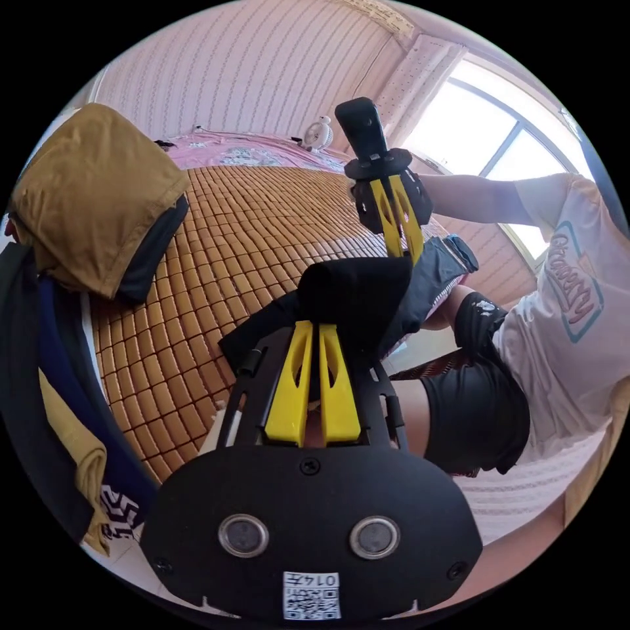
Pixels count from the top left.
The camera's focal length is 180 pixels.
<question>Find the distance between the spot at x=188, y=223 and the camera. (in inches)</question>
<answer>13.0 inches.</answer>
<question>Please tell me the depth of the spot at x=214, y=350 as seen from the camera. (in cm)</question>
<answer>23.6 centimetres.</answer>
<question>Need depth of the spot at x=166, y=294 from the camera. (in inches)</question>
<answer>9.5 inches.</answer>
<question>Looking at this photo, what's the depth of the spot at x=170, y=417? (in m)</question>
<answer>0.172 metres.</answer>
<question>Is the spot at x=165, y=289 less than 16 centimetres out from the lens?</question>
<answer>No.</answer>
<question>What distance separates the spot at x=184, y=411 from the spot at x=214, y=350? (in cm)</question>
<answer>9.5 centimetres.</answer>
